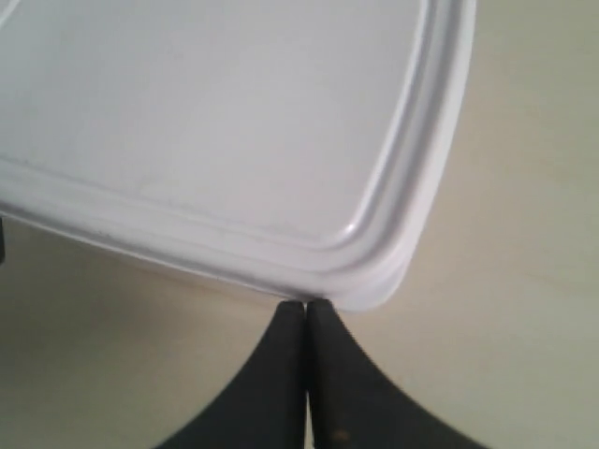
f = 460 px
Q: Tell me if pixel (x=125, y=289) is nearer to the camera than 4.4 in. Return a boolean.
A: false
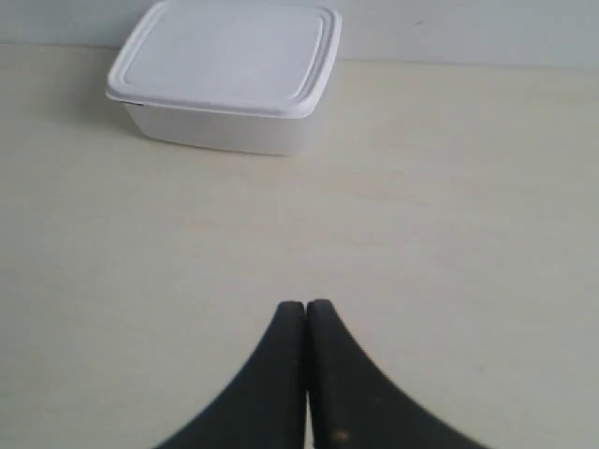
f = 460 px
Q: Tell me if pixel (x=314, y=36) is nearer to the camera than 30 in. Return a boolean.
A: true
